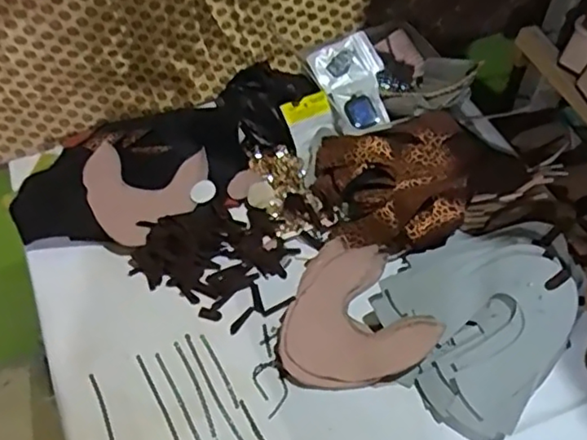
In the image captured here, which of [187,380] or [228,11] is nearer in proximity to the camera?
[187,380]

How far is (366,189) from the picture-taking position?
764mm

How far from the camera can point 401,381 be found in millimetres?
689

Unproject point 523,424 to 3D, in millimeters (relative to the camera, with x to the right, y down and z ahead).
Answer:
(248, 221, 654)

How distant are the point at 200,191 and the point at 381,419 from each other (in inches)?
14.95

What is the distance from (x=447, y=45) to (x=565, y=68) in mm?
373

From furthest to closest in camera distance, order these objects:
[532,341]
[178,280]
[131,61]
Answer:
[131,61], [178,280], [532,341]

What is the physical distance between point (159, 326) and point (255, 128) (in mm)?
302

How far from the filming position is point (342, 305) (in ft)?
2.43

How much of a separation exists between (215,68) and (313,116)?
0.851 feet

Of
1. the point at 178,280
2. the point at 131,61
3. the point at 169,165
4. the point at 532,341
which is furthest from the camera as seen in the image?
the point at 131,61

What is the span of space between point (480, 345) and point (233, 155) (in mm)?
416

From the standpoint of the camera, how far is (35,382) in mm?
1514

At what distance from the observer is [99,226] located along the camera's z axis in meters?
0.80

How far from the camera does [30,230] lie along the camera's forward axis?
0.81m

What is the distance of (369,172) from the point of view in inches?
30.79

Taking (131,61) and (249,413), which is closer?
(249,413)

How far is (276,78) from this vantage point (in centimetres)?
88.3

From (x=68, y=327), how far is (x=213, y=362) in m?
0.18

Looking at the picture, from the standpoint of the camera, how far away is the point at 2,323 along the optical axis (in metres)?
1.48

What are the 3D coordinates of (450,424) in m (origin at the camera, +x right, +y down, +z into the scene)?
(0.169, 0.220, 0.650)

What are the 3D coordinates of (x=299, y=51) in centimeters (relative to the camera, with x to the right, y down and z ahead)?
(1.1, -29.0, 104.2)

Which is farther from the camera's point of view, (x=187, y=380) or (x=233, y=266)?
(x=233, y=266)
